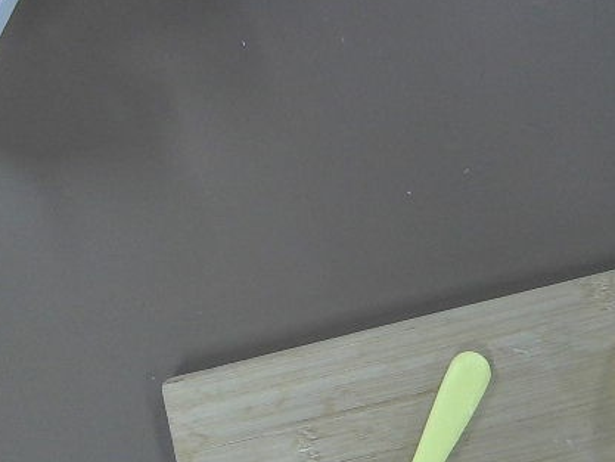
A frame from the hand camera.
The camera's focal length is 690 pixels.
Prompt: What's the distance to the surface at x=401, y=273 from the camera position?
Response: Somewhere near 39.4 cm.

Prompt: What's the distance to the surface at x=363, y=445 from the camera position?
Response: Somewhere near 37.0 cm.

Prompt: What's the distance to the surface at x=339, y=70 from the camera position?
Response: Somewhere near 41.0 cm.

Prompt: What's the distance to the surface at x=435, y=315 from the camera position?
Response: Somewhere near 37.5 cm.

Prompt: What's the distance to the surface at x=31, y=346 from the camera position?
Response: Somewhere near 40.6 cm.

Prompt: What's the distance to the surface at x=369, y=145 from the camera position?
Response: Somewhere near 40.4 cm.

